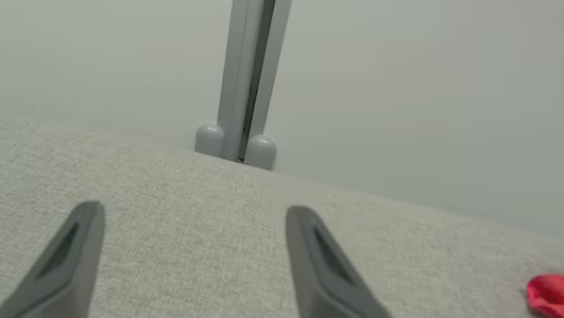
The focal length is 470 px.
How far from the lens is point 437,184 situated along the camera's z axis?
1.980ft

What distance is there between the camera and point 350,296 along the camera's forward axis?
0.081 metres

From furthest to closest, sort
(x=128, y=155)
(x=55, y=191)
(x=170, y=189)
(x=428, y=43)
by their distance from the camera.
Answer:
(x=428, y=43) → (x=128, y=155) → (x=170, y=189) → (x=55, y=191)

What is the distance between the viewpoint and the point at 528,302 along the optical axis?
0.255m

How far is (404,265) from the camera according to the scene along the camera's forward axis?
10.28 inches

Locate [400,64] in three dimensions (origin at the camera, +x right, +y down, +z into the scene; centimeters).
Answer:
(12.5, -10.2, 54.2)

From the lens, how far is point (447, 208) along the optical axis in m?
0.616

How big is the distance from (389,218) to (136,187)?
0.160 metres

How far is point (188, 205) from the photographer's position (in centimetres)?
26.4

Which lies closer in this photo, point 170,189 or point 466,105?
point 170,189

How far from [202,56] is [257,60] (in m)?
0.068

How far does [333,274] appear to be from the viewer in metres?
0.086

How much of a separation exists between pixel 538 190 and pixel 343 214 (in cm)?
38.7

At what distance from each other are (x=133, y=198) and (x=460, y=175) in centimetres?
44.7

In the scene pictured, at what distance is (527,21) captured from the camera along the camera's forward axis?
19.85 inches

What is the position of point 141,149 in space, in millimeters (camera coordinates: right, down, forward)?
(-103, -8, 325)

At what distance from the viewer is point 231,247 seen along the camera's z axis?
238 millimetres

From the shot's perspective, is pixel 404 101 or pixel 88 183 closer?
pixel 88 183

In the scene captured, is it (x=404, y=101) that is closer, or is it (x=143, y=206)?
(x=143, y=206)

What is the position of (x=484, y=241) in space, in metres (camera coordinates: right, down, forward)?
(0.124, 0.052, 0.308)

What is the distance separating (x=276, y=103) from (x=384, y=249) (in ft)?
1.127

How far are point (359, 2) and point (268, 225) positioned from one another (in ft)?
1.095

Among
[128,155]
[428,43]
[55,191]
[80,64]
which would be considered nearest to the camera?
[55,191]
